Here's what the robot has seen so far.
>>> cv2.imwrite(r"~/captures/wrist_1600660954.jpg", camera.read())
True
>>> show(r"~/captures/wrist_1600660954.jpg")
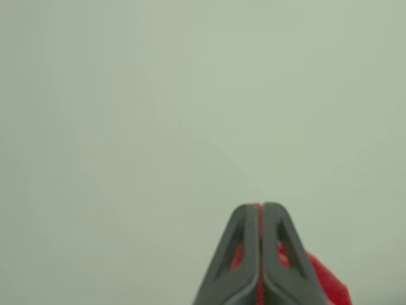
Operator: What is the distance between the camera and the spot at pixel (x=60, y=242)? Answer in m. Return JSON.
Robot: {"answer_m": 0.593}
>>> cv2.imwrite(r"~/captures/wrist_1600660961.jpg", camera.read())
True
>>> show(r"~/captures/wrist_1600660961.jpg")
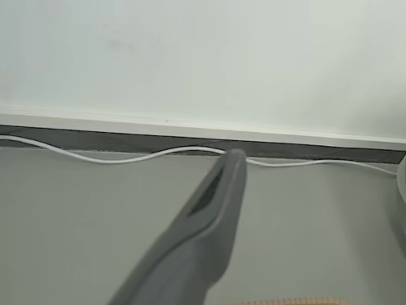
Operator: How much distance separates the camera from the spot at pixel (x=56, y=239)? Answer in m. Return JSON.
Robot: {"answer_m": 0.546}
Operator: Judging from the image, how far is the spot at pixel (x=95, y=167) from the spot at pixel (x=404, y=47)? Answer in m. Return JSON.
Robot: {"answer_m": 0.498}
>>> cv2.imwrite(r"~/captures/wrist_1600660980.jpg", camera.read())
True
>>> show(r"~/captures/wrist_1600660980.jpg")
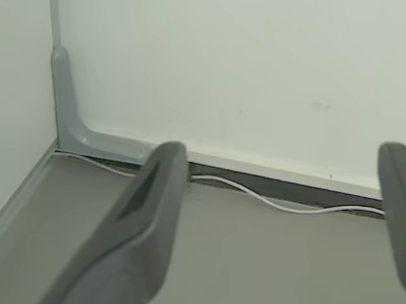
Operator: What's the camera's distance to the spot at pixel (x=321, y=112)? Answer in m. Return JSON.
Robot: {"answer_m": 0.690}
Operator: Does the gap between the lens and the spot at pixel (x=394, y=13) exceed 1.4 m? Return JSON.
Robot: {"answer": false}
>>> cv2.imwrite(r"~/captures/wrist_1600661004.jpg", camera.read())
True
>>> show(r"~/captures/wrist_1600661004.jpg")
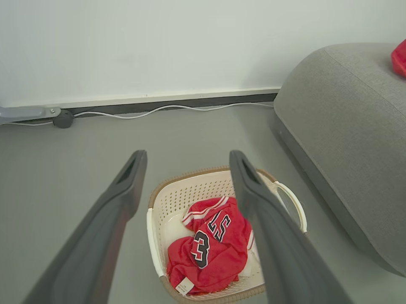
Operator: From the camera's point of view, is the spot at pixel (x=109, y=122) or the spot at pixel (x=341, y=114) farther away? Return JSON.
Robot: {"answer": "spot at pixel (x=109, y=122)"}
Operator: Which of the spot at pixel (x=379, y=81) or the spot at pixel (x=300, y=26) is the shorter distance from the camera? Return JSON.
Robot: {"answer": "spot at pixel (x=379, y=81)"}
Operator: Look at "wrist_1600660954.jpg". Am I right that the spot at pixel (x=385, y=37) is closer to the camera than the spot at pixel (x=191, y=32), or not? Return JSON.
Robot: {"answer": false}
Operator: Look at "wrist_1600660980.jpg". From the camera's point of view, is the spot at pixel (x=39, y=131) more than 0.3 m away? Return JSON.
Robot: {"answer": true}
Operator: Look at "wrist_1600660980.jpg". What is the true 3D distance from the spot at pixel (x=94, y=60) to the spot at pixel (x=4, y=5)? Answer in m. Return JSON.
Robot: {"answer_m": 0.178}
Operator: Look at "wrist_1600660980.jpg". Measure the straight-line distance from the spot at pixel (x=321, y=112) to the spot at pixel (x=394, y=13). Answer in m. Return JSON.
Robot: {"answer_m": 0.173}
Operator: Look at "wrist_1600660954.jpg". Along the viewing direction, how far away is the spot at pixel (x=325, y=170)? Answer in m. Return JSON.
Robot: {"answer_m": 0.723}
